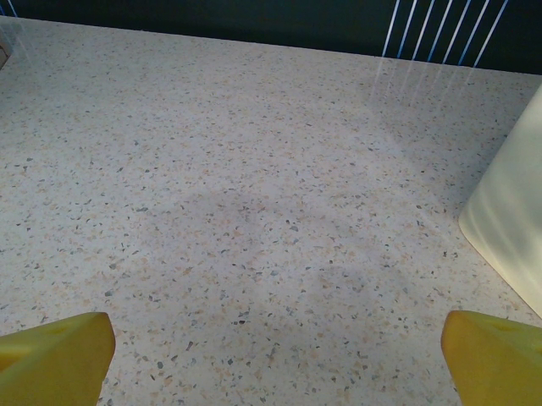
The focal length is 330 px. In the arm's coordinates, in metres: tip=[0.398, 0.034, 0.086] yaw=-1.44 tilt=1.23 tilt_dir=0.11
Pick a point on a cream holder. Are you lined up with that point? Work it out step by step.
Cream holder: at (511, 211)
Where the gripper would land if lowered straight down: (267, 400)
Gap right in the image ≈ 0.129 m
Gap up in the image ≈ 0.082 m
Image right, in the arm's axes = (cos(yaw), sin(yaw)) = (cos(-1.44), sin(-1.44)) = (0.130, -0.991)
Image up, in the arm's axes = (-sin(yaw), cos(yaw)) = (0.991, 0.130)
Move = gap right * image right + gap up * image up = 0.129 * (0.130, -0.991) + 0.082 * (0.991, 0.130) = (0.098, -0.117) m
Target = tip + move = (0.398, 0.034) + (0.098, -0.117) = (0.496, -0.083) m
Length of the move = sqrt(0.098^2 + (-0.117)^2) = 0.153 m
Lined up (within 0.02 m)? 0.153 >= 0.02, so no
